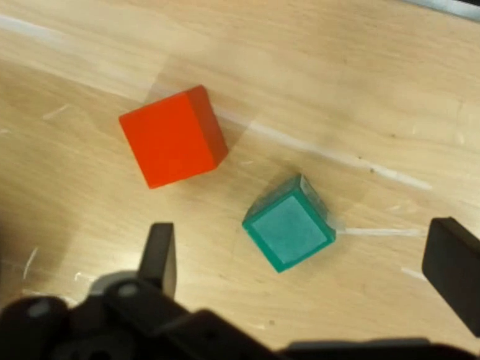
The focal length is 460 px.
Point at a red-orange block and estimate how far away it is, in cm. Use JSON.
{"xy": [173, 132], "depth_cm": 21.8}
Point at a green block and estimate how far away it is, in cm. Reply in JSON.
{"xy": [286, 227], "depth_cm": 21.9}
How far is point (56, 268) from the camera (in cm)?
30.7
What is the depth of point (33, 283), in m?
0.317
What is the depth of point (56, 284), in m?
0.312
